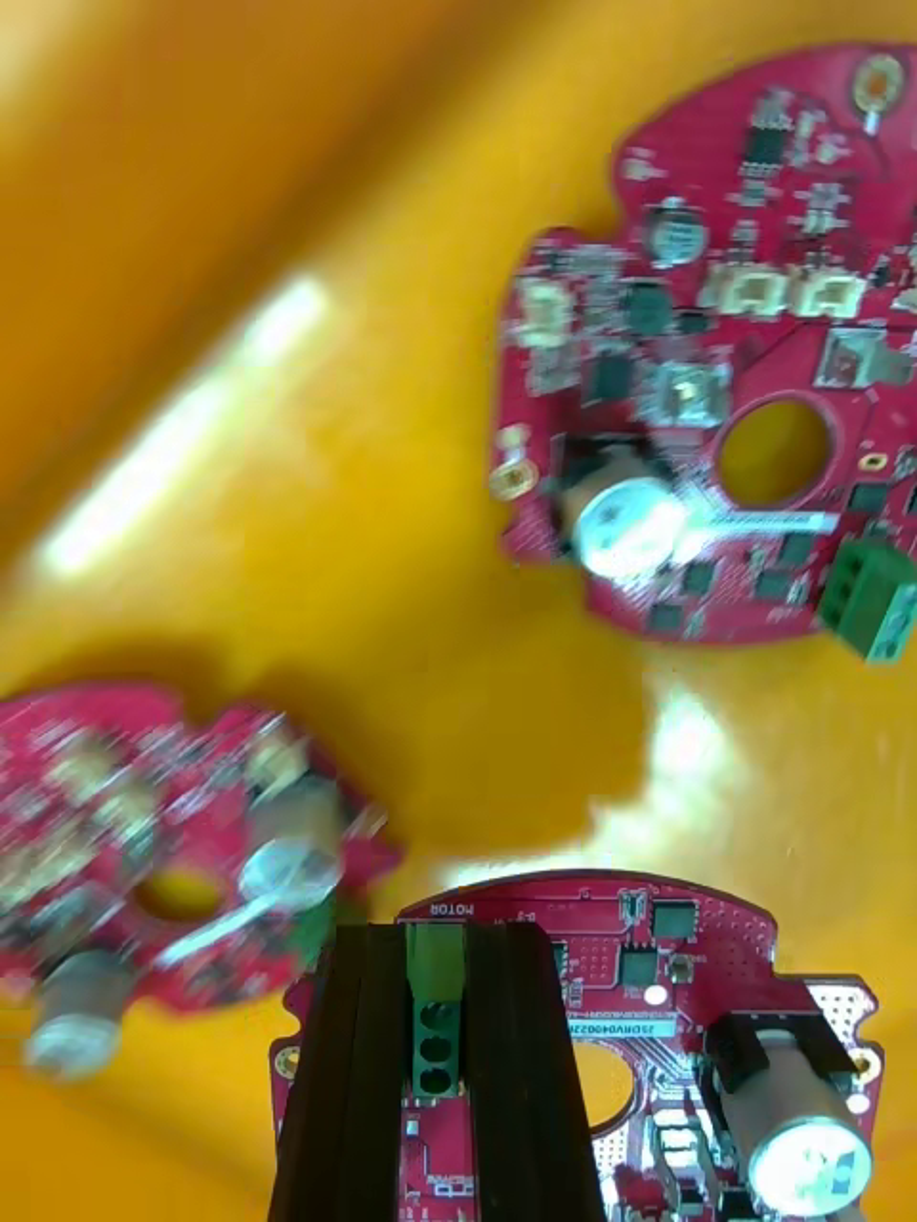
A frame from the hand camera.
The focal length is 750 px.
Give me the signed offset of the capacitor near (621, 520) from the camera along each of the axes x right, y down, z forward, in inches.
(1.0, -0.4, 4.2)

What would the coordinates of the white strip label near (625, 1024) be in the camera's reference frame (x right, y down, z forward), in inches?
(1.1, 2.6, 4.5)

